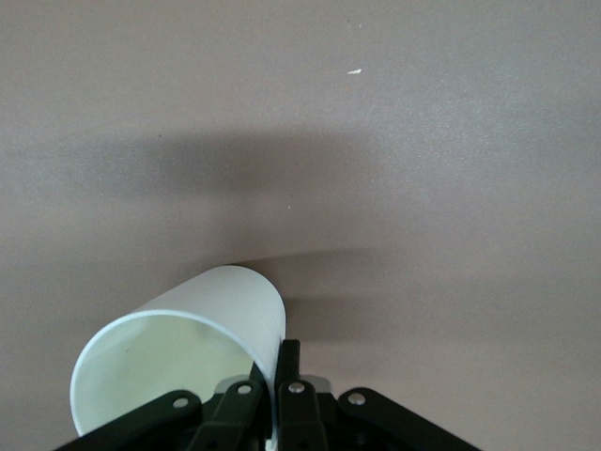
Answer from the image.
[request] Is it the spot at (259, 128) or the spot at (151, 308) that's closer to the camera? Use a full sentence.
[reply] Measured from the camera, the closer of the spot at (259, 128) and the spot at (151, 308) is the spot at (151, 308).
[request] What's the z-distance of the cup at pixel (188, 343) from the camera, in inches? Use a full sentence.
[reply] From the lens, the cup at pixel (188, 343) is about 7.5 in away.
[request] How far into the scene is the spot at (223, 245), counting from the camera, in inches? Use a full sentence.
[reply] The distance between the camera and the spot at (223, 245) comes out to 7.7 in.
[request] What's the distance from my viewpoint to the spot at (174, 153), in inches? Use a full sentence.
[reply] From the lens, the spot at (174, 153) is about 7.4 in away.
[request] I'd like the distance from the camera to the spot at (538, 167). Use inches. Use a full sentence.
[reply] From where the picture was taken, the spot at (538, 167) is about 6.9 in away.
